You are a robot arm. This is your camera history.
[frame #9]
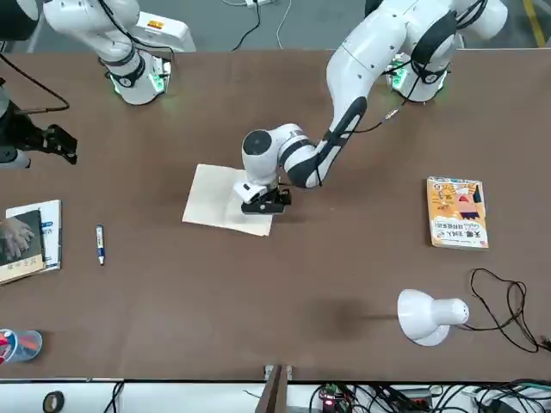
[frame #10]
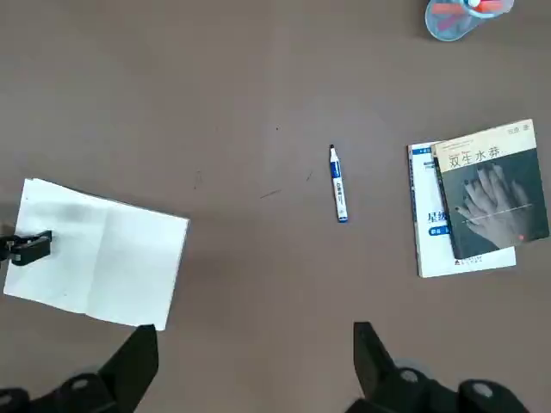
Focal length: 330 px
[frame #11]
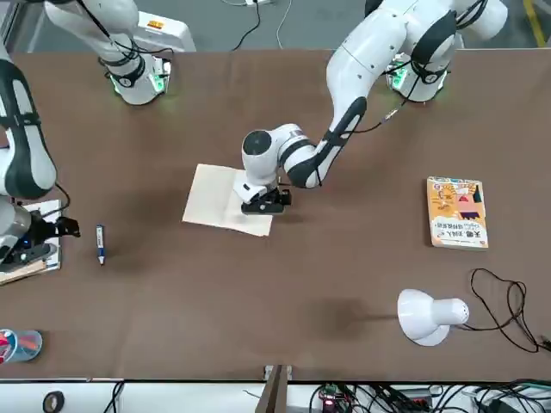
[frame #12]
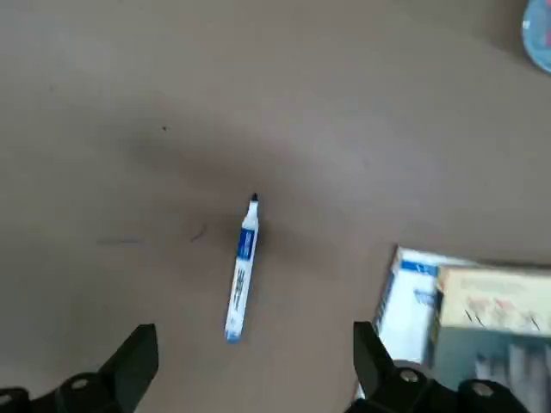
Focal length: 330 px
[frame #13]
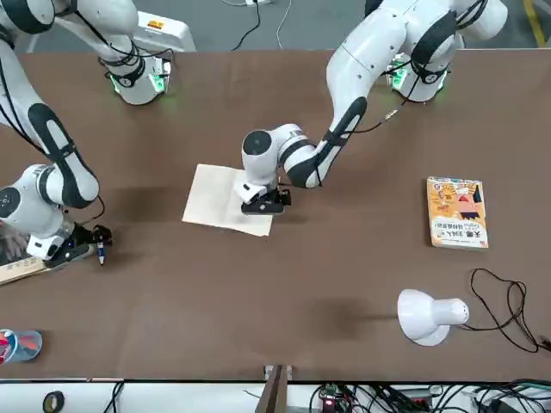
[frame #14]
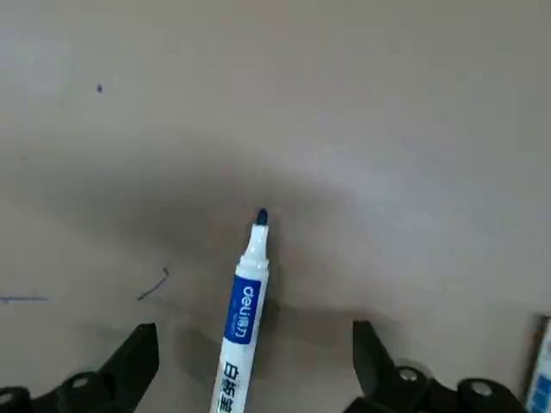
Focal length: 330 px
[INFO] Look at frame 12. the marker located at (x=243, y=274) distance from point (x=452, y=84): 24.1 centimetres
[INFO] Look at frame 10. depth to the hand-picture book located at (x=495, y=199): 57.1 centimetres
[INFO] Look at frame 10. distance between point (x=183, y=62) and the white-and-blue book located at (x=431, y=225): 51.6 centimetres
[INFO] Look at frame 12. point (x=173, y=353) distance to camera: 31.8 centimetres
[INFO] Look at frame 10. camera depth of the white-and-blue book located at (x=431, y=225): 59.1 centimetres
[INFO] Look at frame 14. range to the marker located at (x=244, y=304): 14.2 centimetres
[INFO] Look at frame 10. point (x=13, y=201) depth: 57.8 centimetres
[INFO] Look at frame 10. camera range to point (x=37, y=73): 56.0 centimetres
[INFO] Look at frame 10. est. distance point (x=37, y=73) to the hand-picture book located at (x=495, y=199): 81.0 centimetres
